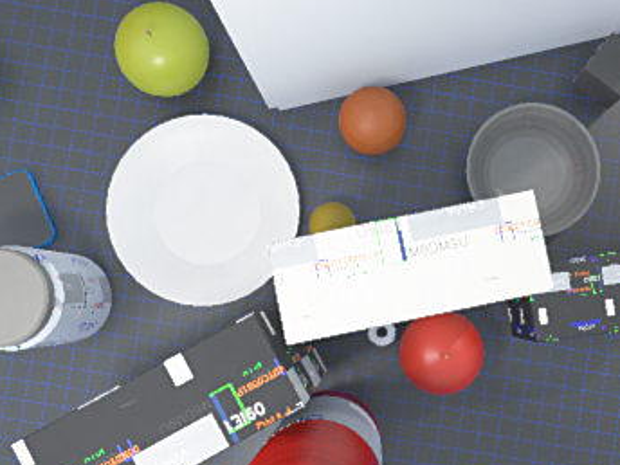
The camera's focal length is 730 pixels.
the plate near (200,209) ↔ the bowl near (536,163) distance (meters): 0.296
the cube near (611,71) depth (from camera) (meters): 0.594
distance camera to the plate near (200,209) (meters): 0.649
distance between the box near (168,420) and the cube near (611,71) (meters): 0.446
camera range to the box near (168,420) (meters): 0.426
the bowl near (536,163) camera distance (meters): 0.628
